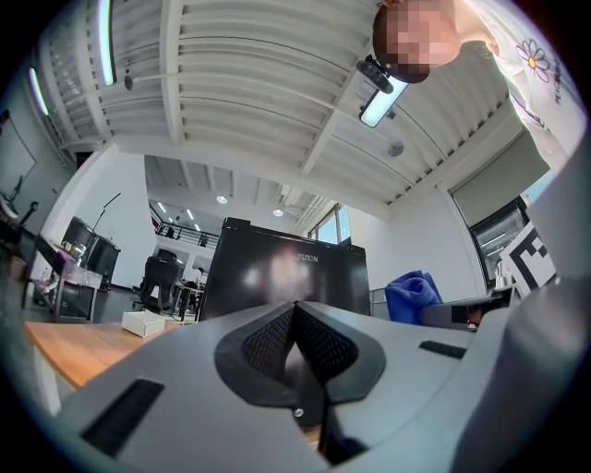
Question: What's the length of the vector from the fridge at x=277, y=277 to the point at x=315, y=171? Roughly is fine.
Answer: 2.1 m

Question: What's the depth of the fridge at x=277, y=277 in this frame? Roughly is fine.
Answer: 0.3 m

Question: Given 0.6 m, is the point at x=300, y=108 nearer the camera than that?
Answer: no

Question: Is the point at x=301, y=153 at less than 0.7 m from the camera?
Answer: no

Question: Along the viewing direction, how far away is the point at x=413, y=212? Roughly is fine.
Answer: 2.0 m

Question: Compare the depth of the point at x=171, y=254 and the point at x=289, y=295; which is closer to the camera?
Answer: the point at x=289, y=295

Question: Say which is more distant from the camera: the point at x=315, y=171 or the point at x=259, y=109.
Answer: the point at x=315, y=171

